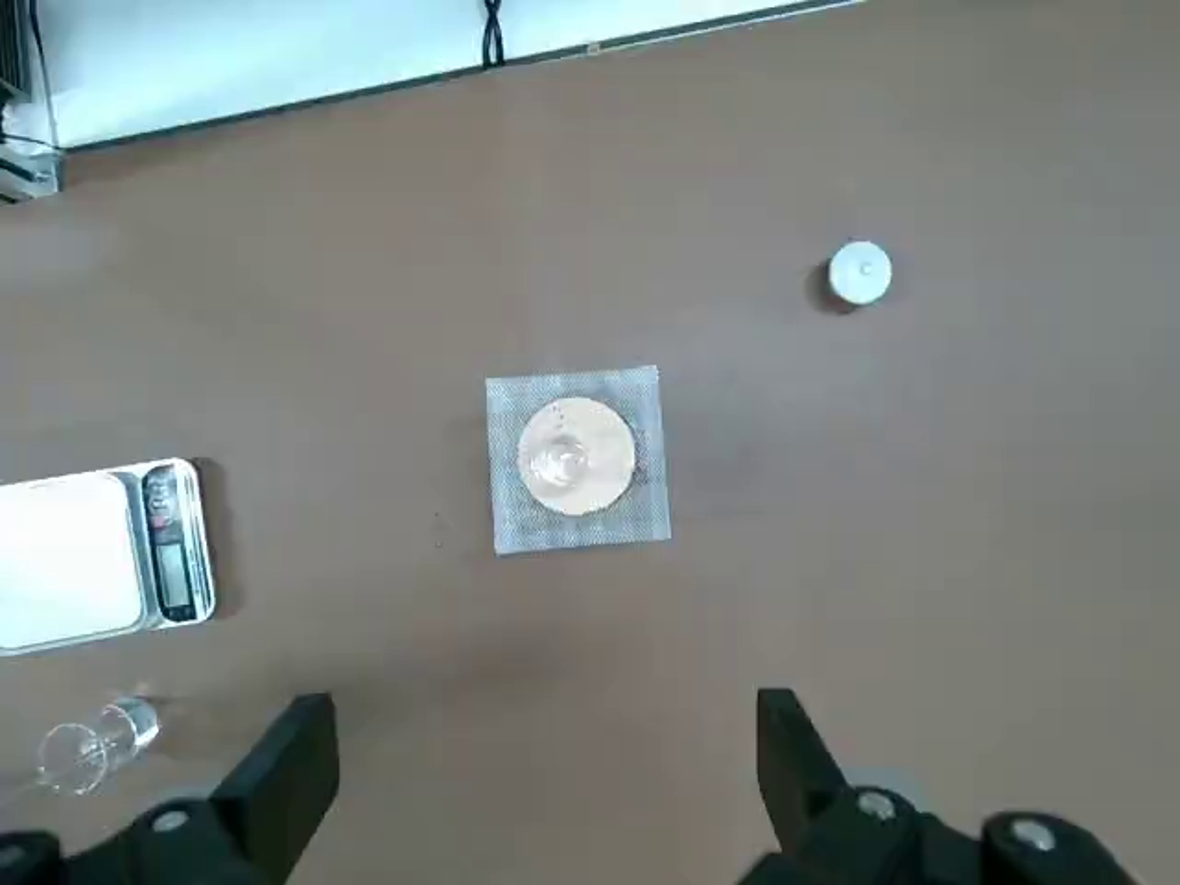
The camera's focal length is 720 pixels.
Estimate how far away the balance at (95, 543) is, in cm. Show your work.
True size ≈ 14.4 cm
Opposite edges: (84, 474), (111, 636)
Apparent size = sqrt((111 - 84)^2 + (636 - 474)^2) = 164 px
Distance from the camera = focal length * true size / apparent size = 720 * 14.4 / 164 = 63.2 cm
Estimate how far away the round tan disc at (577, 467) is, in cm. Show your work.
True size ≈ 8.3 cm
Opposite edges: (577, 399), (577, 515)
Apparent size = 515 - 399 = 116 px
Distance from the camera = focal length * true size / apparent size = 720 * 8.3 / 116 = 51.5 cm
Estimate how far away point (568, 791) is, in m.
0.633
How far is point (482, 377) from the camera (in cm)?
64.1
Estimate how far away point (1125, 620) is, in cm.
61.2
